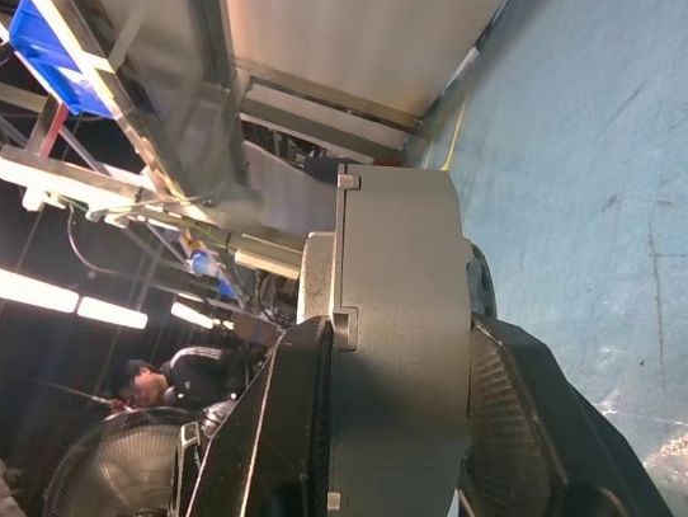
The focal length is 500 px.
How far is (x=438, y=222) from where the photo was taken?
106 mm

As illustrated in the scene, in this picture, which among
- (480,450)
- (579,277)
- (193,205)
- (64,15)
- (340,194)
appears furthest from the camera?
(193,205)

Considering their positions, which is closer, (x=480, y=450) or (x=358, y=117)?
(x=480, y=450)

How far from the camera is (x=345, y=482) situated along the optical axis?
0.313ft

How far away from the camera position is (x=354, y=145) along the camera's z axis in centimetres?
115.2

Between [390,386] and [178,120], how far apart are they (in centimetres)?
82.0

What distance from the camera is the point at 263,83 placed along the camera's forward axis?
101.3cm

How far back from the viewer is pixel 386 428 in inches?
3.56

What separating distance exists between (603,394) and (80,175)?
918 millimetres

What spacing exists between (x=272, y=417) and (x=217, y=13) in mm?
864

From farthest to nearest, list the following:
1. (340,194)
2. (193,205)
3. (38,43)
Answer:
(193,205)
(38,43)
(340,194)

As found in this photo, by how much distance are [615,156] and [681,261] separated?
108mm

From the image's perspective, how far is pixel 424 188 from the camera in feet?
0.376

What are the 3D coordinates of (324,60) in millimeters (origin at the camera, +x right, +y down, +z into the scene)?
(-38, -380, 969)

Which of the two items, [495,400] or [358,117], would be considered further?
[358,117]

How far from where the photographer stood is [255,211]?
3.300 ft

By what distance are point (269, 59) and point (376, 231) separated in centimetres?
98.3

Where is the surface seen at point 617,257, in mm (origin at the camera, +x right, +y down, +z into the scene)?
(151, -1, 277)

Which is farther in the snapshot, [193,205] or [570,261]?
[193,205]

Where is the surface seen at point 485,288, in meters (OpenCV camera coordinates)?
(0.029, 0.006, 0.104)

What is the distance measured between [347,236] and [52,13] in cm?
47.5

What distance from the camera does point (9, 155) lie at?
2.875 ft

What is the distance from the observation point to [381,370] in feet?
0.292
